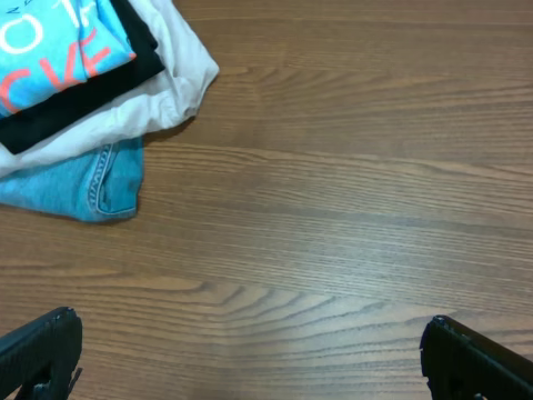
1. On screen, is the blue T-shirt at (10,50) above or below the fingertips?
Above
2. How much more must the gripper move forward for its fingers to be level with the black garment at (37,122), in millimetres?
Around 284 mm
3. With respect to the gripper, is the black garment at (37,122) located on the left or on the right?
Left
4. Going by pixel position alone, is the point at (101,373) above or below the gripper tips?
Below
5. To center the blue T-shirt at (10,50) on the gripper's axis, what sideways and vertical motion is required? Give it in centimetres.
Left 21 cm and up 5 cm
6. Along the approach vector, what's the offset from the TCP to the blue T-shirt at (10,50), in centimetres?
Around 27 cm
